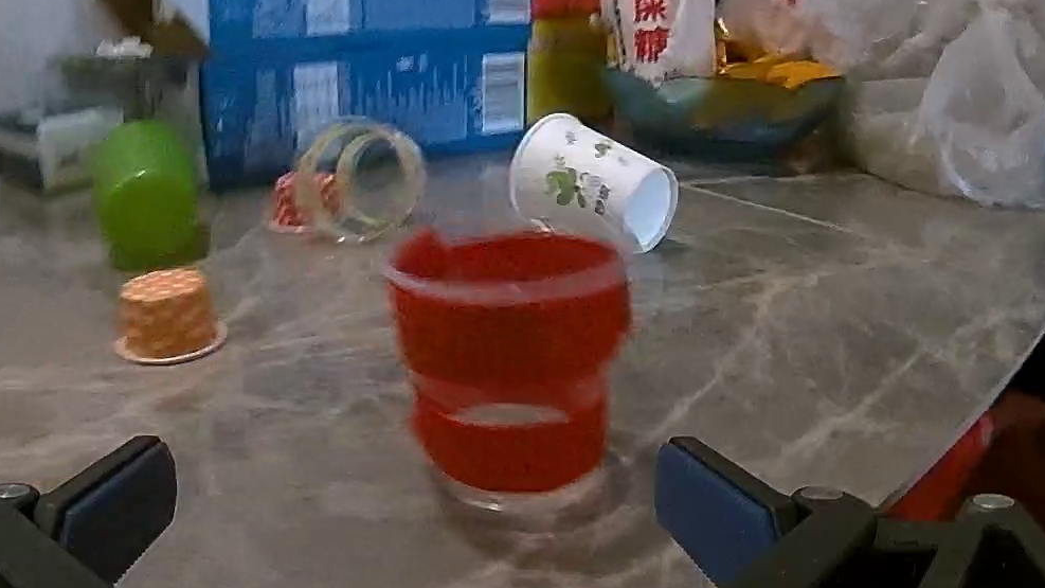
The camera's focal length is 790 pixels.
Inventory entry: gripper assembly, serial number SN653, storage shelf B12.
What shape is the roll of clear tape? It is shaped like a round ring.
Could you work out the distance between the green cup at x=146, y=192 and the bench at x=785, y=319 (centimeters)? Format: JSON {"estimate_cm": 33.7}
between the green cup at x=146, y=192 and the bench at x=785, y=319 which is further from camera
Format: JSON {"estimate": "green cup"}
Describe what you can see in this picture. Several cups and a roll of clear tape sit on a grey marbled surface in front of your gripper, with blue boxes and plastic bags in the background.
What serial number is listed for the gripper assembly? SN653
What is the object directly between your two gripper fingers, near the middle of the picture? A red cup
